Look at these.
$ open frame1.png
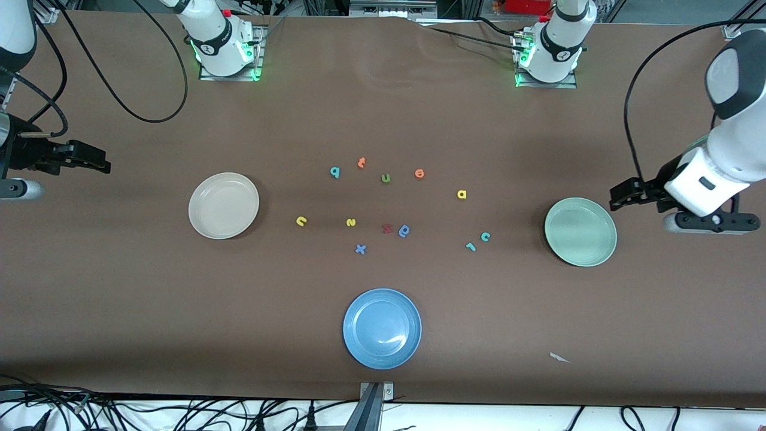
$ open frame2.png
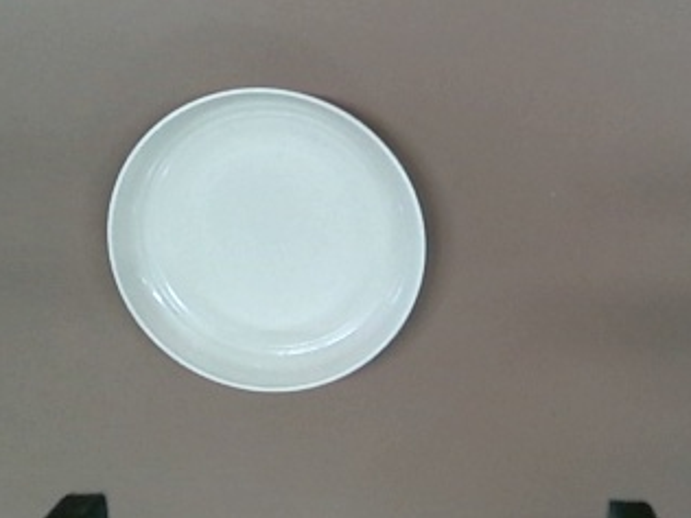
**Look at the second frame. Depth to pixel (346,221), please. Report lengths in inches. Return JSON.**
{"value_in": 21.5}

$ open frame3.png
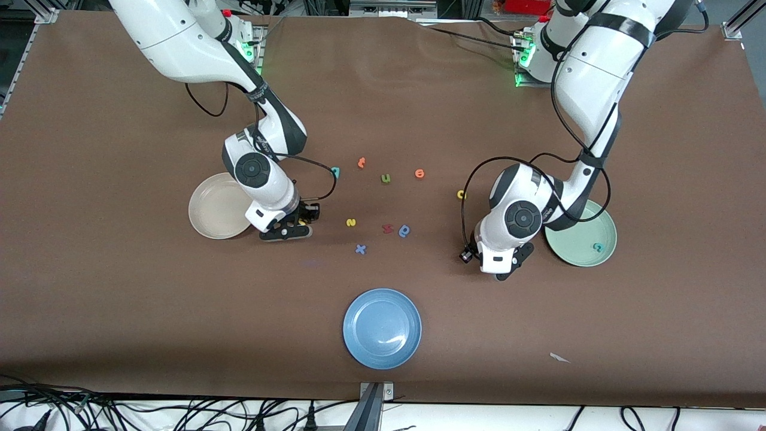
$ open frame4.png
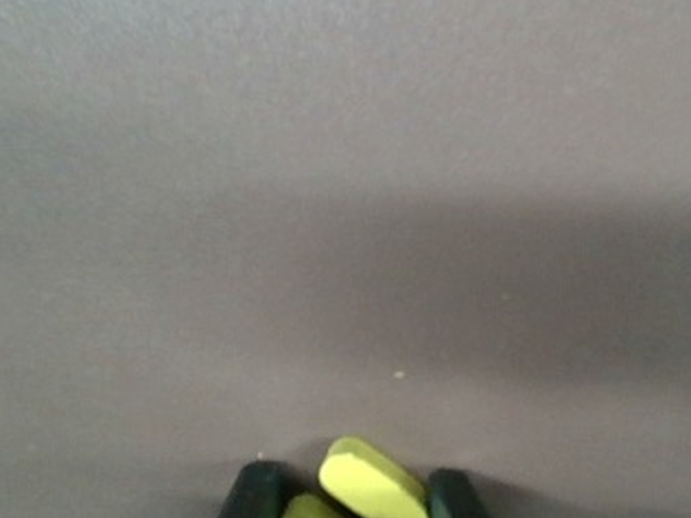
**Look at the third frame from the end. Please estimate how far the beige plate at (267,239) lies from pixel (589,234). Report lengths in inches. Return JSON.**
{"value_in": 8.2}

